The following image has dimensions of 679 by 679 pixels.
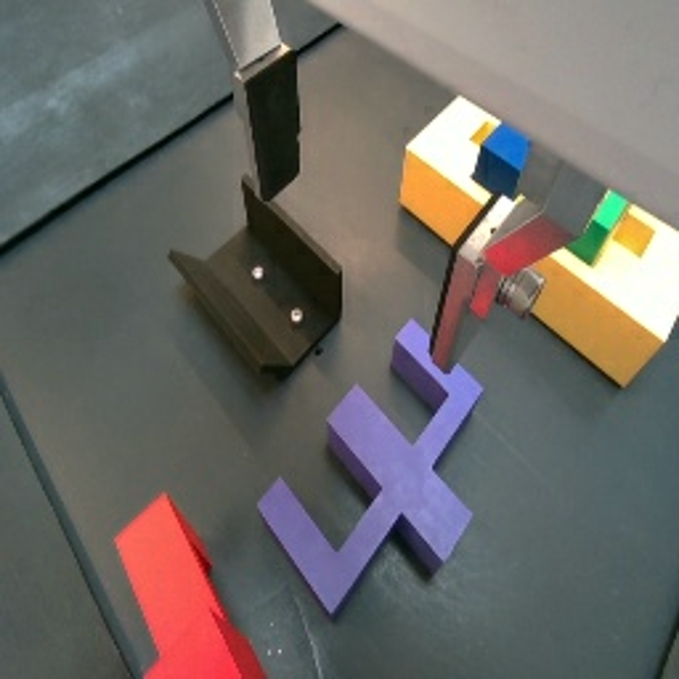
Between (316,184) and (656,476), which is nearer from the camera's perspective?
(656,476)

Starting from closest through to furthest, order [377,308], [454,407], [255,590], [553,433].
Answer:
[255,590] < [454,407] < [553,433] < [377,308]

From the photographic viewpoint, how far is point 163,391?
32.9cm

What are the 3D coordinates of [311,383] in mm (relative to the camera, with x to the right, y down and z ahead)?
(-16, 27, 333)

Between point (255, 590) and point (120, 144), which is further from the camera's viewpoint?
point (120, 144)

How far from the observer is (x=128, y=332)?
35.3 centimetres

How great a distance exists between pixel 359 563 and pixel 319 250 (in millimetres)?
176

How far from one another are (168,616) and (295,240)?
8.71 inches

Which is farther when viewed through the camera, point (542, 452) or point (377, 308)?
point (377, 308)

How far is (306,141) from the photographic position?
463 millimetres

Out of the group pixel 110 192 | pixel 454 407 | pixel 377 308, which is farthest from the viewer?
pixel 110 192

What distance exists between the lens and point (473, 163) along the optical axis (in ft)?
1.203

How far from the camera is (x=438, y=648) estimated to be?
0.254 m

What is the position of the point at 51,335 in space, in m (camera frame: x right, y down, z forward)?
(-0.241, -0.002, 0.352)

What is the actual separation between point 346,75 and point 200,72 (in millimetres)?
177

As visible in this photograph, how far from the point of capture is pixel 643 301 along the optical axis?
0.302 meters

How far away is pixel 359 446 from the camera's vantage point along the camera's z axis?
0.912 ft

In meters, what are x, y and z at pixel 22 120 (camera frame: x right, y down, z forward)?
(-0.294, -0.156, 0.389)

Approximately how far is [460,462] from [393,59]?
413mm

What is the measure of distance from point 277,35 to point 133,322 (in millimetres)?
273

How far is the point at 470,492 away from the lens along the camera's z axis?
29.6cm

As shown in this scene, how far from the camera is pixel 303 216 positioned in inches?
16.26

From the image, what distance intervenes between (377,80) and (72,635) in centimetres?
50.9
